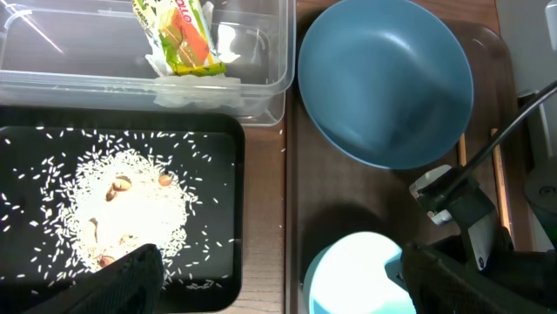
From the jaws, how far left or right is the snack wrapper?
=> Left by 98 mm
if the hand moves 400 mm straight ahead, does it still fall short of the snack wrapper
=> Nope
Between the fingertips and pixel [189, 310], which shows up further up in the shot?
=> The fingertips
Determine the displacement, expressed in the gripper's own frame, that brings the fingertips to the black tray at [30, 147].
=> Left by 262 mm / down by 48 mm / forward by 195 mm
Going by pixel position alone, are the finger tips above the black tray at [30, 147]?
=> Nope
